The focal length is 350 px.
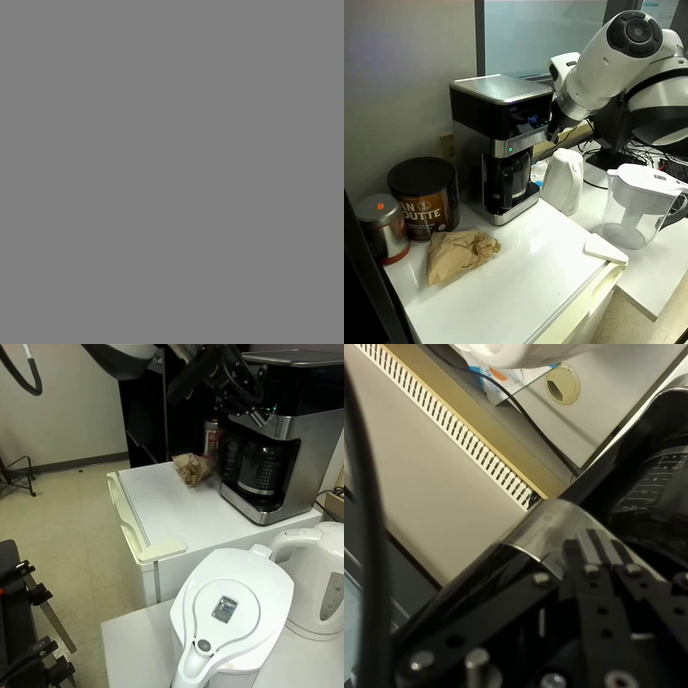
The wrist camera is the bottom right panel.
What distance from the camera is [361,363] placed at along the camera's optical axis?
66.0 centimetres

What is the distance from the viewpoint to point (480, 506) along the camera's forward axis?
60.2 centimetres

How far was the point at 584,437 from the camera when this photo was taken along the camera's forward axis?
24.66 inches

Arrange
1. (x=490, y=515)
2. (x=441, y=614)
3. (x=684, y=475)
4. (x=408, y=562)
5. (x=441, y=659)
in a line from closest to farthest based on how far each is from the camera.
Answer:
(x=441, y=659) < (x=441, y=614) < (x=684, y=475) < (x=408, y=562) < (x=490, y=515)

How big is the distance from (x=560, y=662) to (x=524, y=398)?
635 millimetres

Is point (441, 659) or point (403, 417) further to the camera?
point (403, 417)

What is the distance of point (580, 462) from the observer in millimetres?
659

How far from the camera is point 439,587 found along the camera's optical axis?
521 millimetres

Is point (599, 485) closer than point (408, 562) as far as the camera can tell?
Yes

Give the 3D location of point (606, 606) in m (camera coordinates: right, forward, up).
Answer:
(0.026, 0.098, -0.026)

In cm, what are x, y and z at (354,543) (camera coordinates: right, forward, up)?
(-22.0, 48.8, -3.7)

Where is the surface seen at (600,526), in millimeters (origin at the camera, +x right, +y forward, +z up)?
(45, 185, -6)

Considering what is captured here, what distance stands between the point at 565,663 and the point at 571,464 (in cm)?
59.9

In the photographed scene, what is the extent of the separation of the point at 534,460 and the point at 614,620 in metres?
0.538

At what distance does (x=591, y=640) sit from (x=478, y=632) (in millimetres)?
30

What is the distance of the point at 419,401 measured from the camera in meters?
0.644

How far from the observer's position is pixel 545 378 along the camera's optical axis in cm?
61.0

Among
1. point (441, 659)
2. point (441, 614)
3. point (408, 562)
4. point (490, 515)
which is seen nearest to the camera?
point (441, 659)

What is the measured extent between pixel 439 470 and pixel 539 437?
0.676 ft

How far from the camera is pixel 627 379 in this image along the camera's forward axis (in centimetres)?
51.7

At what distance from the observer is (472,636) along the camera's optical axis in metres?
0.093

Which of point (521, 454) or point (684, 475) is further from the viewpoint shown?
point (521, 454)

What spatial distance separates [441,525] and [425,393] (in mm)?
245
